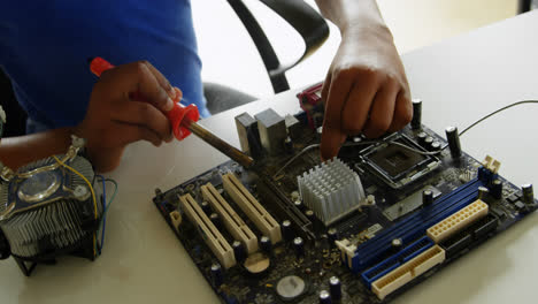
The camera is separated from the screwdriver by 24.4 inches.
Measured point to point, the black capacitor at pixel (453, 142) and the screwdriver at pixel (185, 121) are 8.4 inches apart.
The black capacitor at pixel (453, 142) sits 23.2 inches from the camera.
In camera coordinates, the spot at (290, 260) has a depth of 21.1 inches.
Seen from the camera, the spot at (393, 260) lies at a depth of 20.5 inches.
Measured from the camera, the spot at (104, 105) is 24.2 inches away.
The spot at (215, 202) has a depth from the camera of 22.8 inches.
